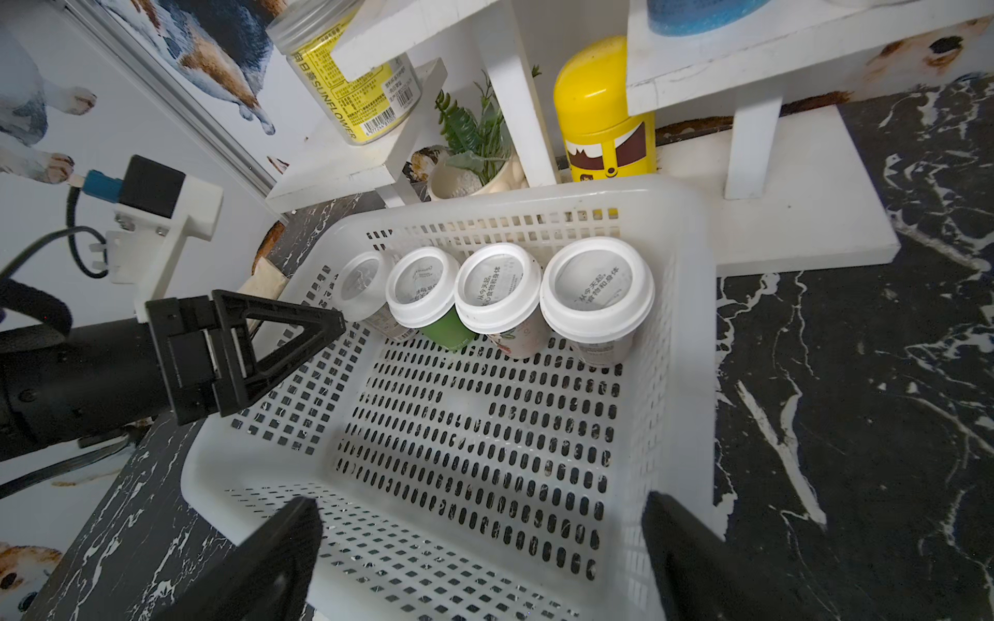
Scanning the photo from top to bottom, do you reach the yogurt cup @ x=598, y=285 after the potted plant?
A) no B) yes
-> B) yes
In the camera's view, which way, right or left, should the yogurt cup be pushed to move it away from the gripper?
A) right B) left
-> A) right
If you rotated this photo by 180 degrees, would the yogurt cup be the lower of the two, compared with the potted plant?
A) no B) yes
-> A) no
